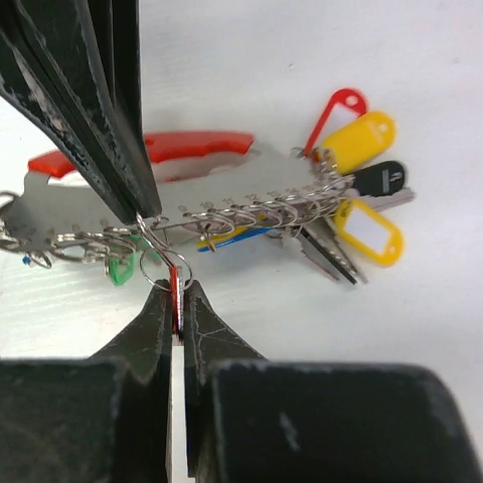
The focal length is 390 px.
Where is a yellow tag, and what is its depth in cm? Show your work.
Pixel: (356, 143)
Endpoints: (350, 123), (372, 157)
Span in pixels = √((372 − 350)² + (157 − 123)²) = 40 px
Physical span ≈ 2.1 cm
Distance = focal length × physical span ÷ span in pixels = 390 × 2.1 ÷ 40 = 20.5 cm
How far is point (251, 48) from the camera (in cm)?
22.2
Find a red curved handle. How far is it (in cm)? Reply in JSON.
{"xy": [168, 145], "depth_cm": 20.4}
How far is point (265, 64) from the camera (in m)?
0.22
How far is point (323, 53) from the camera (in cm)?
21.9
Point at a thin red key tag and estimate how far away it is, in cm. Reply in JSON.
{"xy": [347, 98], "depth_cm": 21.7}
